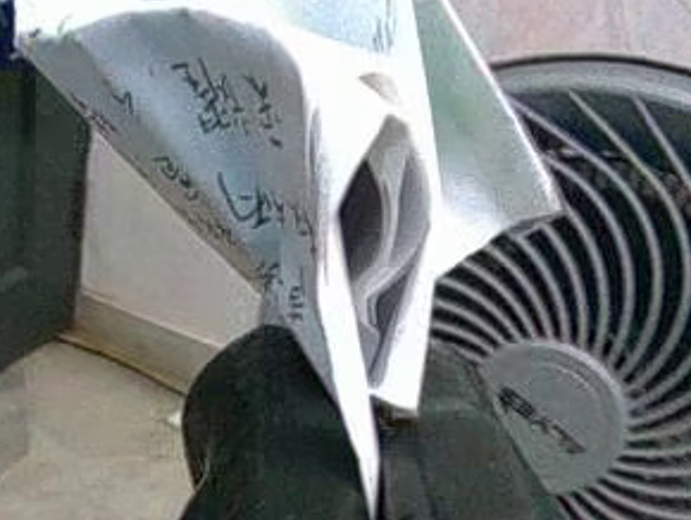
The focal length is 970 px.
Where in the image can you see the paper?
(258,44)

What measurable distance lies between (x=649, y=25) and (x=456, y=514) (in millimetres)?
1035

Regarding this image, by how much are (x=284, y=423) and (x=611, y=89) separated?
0.284m

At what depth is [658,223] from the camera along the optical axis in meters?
0.336

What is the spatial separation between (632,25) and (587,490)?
2.557ft

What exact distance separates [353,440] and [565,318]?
286 mm

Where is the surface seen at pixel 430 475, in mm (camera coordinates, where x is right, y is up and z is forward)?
(6, -15, 68)

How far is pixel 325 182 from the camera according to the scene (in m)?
0.078

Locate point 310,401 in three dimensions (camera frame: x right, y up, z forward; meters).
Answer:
(-0.003, -0.011, 0.074)

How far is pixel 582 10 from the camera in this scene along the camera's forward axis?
1.041 m

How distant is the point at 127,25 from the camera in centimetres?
9.6

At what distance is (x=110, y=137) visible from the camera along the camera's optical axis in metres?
0.104

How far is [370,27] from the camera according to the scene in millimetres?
96

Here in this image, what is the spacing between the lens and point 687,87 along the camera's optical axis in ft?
1.072

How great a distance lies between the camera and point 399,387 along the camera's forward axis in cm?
7.5
